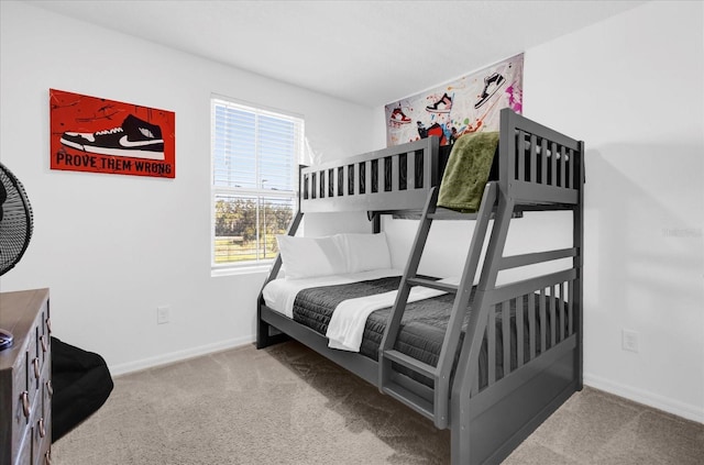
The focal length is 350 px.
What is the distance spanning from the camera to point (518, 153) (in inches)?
65.2

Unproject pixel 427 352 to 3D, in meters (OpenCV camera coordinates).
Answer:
(0.34, 0.54, 1.58)

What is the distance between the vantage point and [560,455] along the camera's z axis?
162cm

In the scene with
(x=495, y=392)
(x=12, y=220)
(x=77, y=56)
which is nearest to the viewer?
(x=12, y=220)

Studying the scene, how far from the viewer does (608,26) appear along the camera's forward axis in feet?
7.29

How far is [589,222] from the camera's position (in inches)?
91.8

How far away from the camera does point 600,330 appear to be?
2297 millimetres

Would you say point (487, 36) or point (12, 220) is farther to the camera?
point (487, 36)

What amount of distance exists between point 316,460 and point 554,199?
5.89ft

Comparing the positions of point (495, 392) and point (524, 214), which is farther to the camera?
point (524, 214)

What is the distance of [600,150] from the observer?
229 cm

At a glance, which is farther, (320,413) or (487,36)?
(487,36)

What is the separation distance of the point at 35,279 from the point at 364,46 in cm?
266

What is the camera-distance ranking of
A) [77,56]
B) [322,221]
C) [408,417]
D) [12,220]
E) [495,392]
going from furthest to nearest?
1. [322,221]
2. [77,56]
3. [408,417]
4. [495,392]
5. [12,220]

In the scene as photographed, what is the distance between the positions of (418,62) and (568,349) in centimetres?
233

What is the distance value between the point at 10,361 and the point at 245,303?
2316mm

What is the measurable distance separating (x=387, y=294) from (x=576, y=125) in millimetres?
1721

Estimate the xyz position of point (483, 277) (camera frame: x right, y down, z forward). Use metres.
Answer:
(0.57, 0.20, 1.52)

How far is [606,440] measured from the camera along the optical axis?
1732 millimetres

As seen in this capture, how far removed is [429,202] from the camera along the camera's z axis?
187cm

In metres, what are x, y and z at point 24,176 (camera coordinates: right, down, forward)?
(-1.98, -0.34, 2.12)

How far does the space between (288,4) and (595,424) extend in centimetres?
292

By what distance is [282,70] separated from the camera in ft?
9.71
